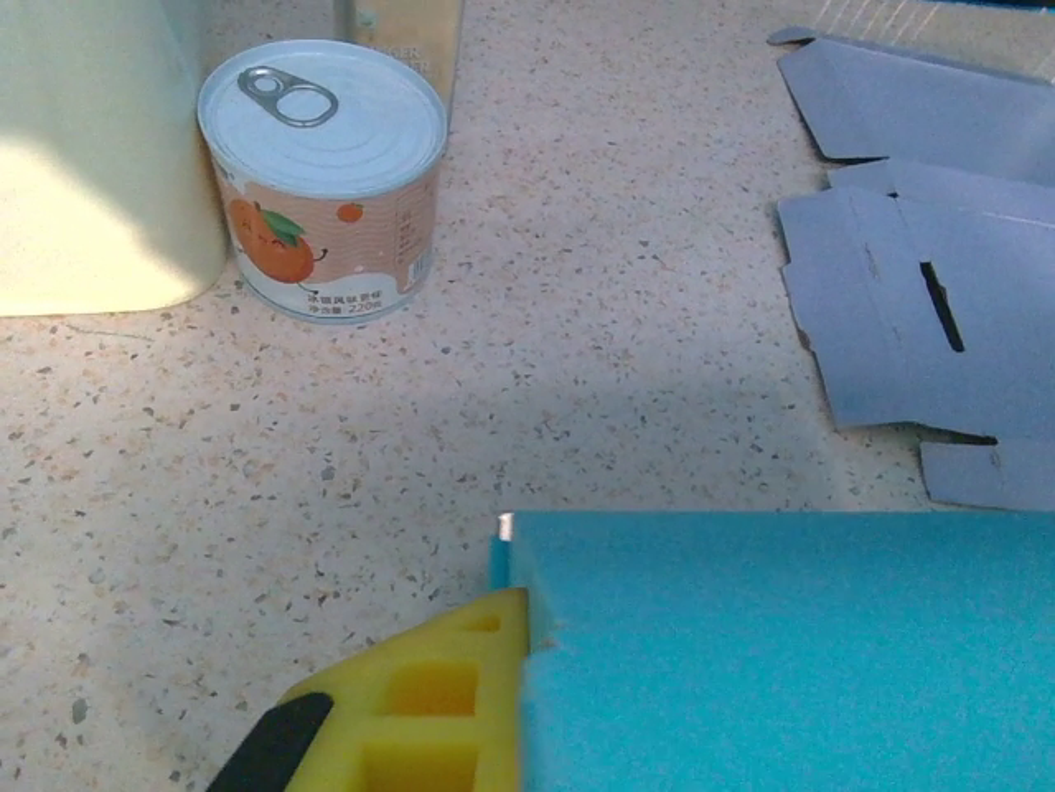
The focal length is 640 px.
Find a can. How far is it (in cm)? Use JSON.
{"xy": [323, 132], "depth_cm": 19.8}
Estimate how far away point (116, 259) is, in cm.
20.0
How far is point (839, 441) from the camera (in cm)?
25.1
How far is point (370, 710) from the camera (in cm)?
6.2
